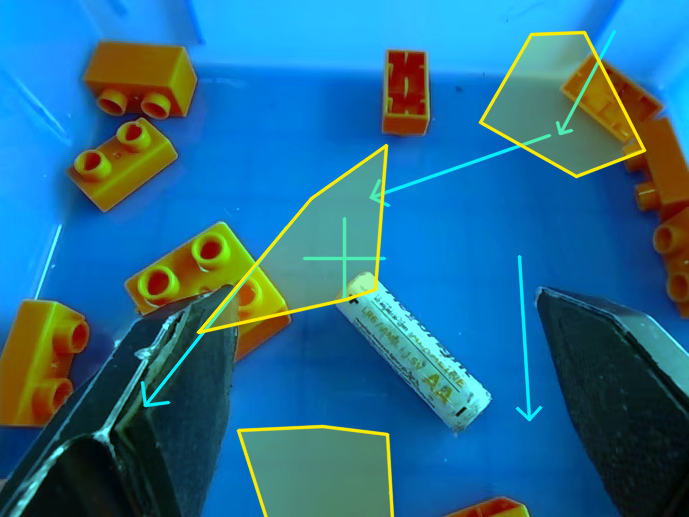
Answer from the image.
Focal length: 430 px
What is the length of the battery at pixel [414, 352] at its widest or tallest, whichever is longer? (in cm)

Around 4.9 centimeters

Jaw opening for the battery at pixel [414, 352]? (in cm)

Around 1.4 centimeters

